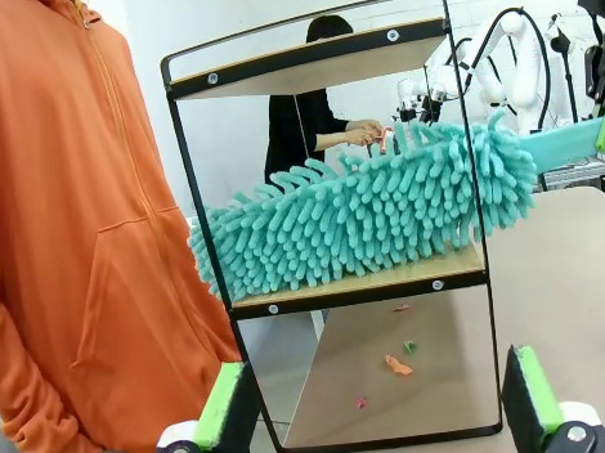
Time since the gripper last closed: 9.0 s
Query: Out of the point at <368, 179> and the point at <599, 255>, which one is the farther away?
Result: The point at <599, 255>.
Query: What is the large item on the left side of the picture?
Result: It is an orange zip-up hoodie.
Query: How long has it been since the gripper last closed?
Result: It has been 9.0 s since the gripper last closed.
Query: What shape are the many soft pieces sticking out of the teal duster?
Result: They are shaped like small, rounded fingers.
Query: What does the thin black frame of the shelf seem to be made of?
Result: It seems to be made of metal.
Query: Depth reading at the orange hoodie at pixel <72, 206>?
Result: 49.9 cm.
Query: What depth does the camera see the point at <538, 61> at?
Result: 168.4 cm.
